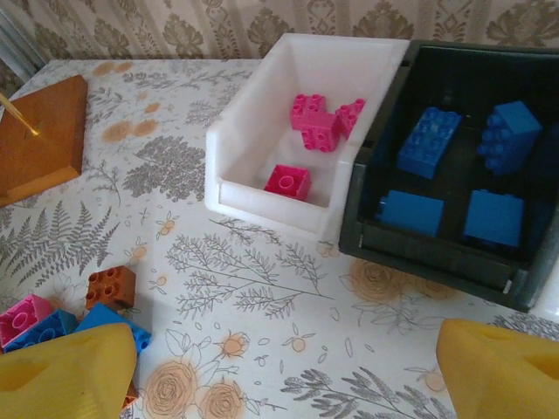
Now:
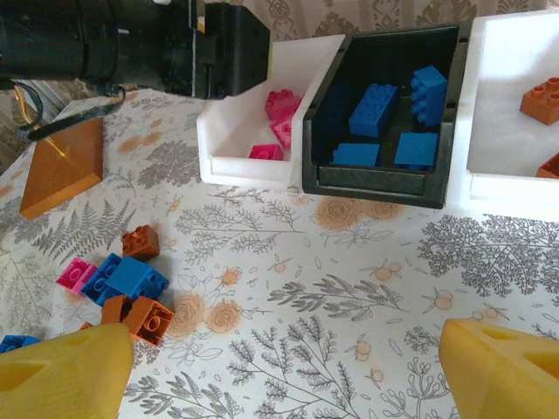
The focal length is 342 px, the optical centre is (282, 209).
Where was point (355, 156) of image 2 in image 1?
[412, 214]
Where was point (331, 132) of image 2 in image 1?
[381, 173]
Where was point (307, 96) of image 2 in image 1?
[360, 125]
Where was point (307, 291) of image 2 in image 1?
[334, 387]
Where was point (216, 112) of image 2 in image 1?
[231, 121]
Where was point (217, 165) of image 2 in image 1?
[228, 193]
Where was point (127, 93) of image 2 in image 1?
[120, 62]
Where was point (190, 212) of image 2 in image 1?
[187, 241]
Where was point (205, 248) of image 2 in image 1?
[203, 297]
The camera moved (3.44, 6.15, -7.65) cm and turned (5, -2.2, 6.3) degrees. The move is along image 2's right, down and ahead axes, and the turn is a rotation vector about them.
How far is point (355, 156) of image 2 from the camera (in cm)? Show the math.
Same point in image 1: (412, 214)
Lens distortion: small
Without the rotation = (412, 214) rotated by (-5, 2.2, -6.3) degrees = (429, 229)
Disparity in x = 429 - 355 = 74 px
Pixels from centre = 429 - 282 = 147 px
Depth = (focal length · move right - pixels from centre · move ahead) / disparity = (342 · 3.44 - 147 · (-7.65)) / 74 = (1176.48 - (-1124.55)) / 74 = 2301.03 / 74 = 31.1 cm
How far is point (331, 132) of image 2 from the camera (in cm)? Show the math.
Same point in image 1: (381, 173)
Lens distortion: small
Without the rotation = (381, 173) rotated by (-5, 2.2, -6.3) degrees = (392, 191)
Disparity in x = 392 - 331 = 61 px
Pixels from centre = 392 - 282 = 110 px
Depth = (focal length · move right - pixels from centre · move ahead) / disparity = (342 · 3.44 - 110 · (-7.65)) / 61 = (1176.48 - (-841.5)) / 61 = 2017.98 / 61 = 33.1 cm
